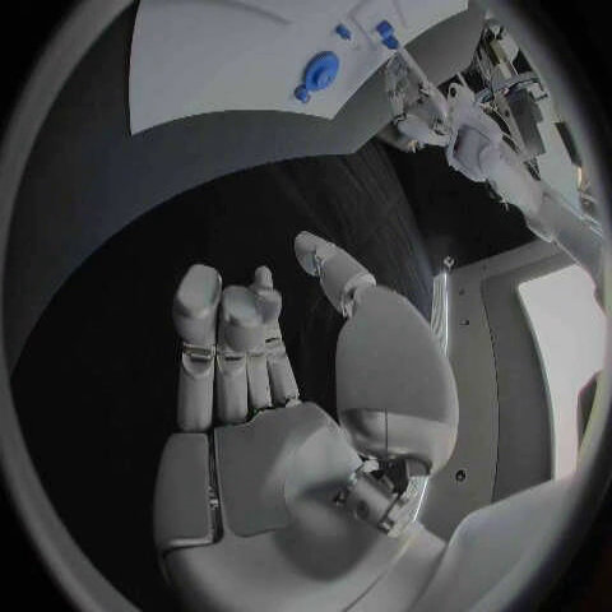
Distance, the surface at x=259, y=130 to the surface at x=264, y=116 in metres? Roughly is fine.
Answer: 0.03 metres
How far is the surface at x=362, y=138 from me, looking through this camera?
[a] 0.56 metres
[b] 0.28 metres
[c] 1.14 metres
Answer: [a] 0.56 metres
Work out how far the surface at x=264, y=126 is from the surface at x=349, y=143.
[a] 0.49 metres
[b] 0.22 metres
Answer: [a] 0.49 metres
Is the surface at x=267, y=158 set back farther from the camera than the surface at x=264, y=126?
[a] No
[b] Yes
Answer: [b] Yes
